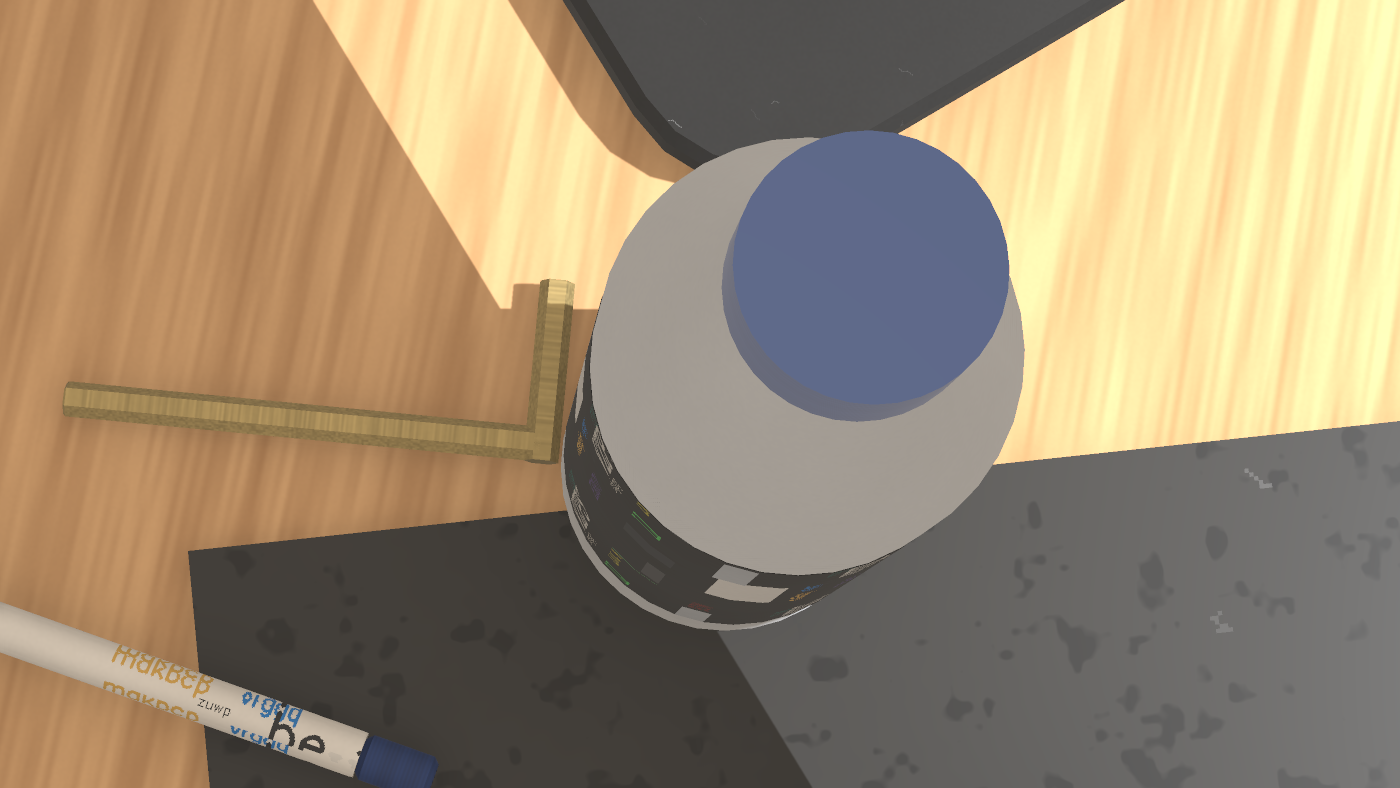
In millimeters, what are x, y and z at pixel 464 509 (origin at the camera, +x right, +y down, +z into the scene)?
(-39, 19, 480)

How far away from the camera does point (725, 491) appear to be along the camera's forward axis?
34.9 centimetres

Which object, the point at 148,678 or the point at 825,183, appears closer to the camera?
the point at 825,183

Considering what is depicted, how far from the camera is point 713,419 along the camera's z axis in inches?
13.39

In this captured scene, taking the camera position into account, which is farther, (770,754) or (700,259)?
(770,754)

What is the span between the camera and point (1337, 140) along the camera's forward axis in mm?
502

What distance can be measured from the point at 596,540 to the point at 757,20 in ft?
0.316

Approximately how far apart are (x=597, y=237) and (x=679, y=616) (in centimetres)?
6.8

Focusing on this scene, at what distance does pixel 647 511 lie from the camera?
1.235 feet

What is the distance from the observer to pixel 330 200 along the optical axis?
0.486 metres

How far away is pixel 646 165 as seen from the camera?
49.1 centimetres

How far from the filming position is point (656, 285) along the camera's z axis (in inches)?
13.70

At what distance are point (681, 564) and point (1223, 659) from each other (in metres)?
0.127

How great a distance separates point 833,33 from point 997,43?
28mm

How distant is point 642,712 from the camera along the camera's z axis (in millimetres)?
475

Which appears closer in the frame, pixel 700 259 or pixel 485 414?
pixel 700 259

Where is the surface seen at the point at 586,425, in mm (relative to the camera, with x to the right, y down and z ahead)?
(-15, 4, 395)
